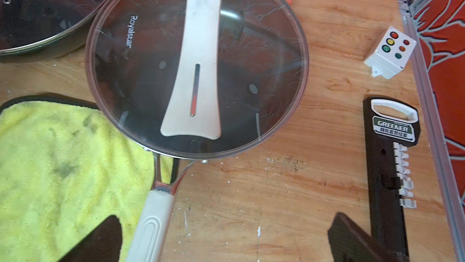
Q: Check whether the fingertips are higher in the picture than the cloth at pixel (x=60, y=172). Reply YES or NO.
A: NO
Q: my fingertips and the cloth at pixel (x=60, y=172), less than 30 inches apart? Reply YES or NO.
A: YES
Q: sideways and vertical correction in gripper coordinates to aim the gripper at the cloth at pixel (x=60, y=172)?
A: left 9.6 inches, down 5.4 inches
